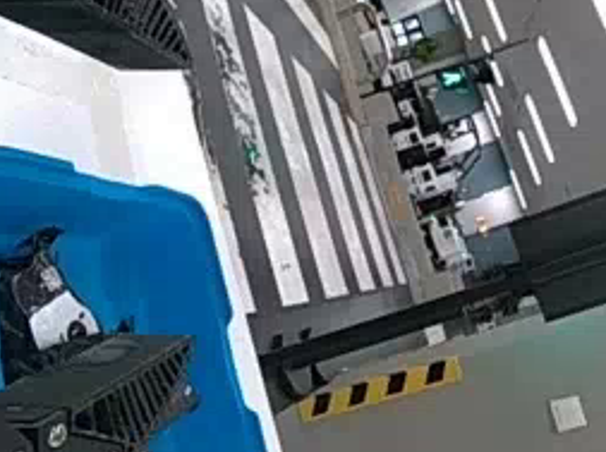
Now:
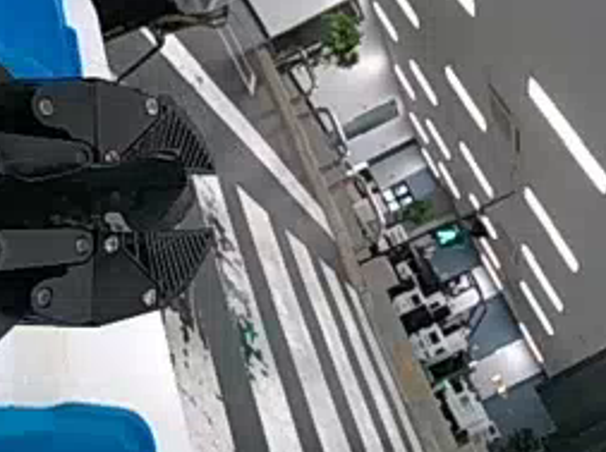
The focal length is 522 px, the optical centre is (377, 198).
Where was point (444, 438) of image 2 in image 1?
[423, 264]
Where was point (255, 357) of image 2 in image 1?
[258, 175]
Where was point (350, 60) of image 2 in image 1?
out of view
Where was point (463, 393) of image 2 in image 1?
[447, 228]
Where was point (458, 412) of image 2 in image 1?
[440, 243]
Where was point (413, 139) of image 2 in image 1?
out of view
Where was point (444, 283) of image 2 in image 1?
[443, 125]
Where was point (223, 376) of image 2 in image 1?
[229, 188]
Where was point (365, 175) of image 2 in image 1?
[376, 4]
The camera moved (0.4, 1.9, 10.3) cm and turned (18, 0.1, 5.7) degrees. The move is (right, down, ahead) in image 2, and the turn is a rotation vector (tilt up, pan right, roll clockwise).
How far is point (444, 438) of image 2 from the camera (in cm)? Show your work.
Same point in image 1: (423, 264)
Lens distortion: small
Without the rotation = (423, 264) rotated by (-18, -0.1, -5.7) degrees = (442, 438)
Parallax in x = 442 - 444 = -2 px, too small to triangulate
Depth ≈ 699.3 cm
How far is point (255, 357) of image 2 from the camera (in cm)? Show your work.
Same point in image 1: (258, 175)
Lens distortion: small
Without the rotation = (258, 175) rotated by (-18, -0.1, -5.7) degrees = (259, 355)
Parallax in x = 259 - 255 = 4 px, too small to triangulate
Depth ≈ 271.7 cm
